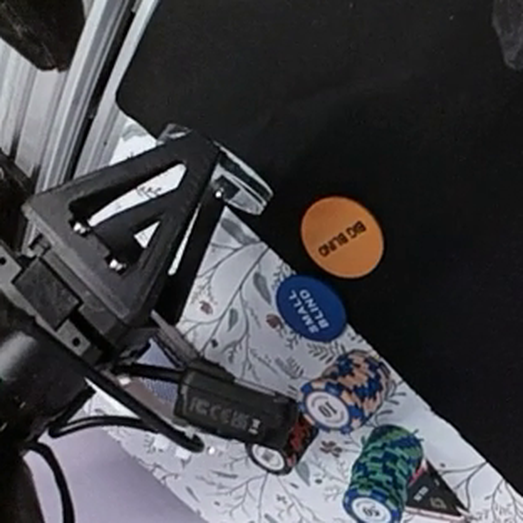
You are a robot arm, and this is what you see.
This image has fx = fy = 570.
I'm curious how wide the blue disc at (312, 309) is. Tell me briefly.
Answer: The blue disc at (312, 309): about 4.9 cm.
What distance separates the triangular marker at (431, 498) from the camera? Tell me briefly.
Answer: Roughly 39.4 cm from the viewpoint.
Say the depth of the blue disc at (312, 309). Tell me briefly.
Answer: Close to 34.9 cm.
